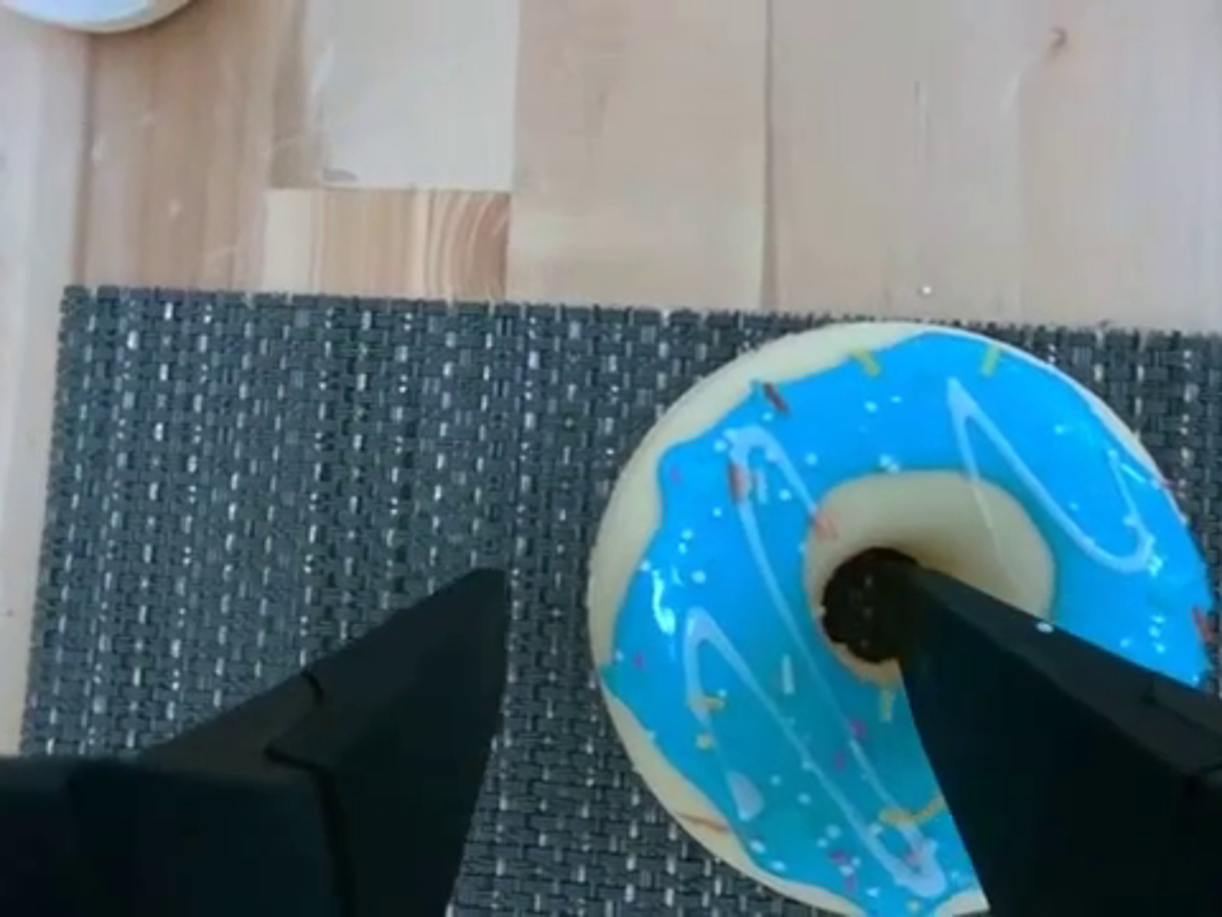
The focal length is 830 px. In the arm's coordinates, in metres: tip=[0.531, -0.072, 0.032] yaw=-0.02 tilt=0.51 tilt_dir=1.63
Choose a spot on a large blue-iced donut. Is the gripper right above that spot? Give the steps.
Large blue-iced donut: pixel (793, 689)
Where the gripper would land: (708, 611)
Error right in the picture ≈ 0.011 m
Error up in the picture ≈ -0.009 m
Picture right, in the arm's axes = (cos(yaw), sin(yaw)) = (cos(-0.02), sin(-0.02)) = (1.000, -0.020)
Picture up, in the arm's axes = (-sin(yaw), cos(yaw)) = (0.020, 1.000)
Move = error right × picture right + error up × picture up = 0.011 × (1.000, -0.020) + (-0.009) × (0.020, 1.000) = (0.011, -0.009) m
Target = tip + move = (0.531, -0.072) + (0.011, -0.009) = (0.542, -0.081) m
Distance to move = √(0.011² + (-0.009)²) = 0.014 m
Lined up (within 0.02 m)? 0.014 < 0.02, so yes
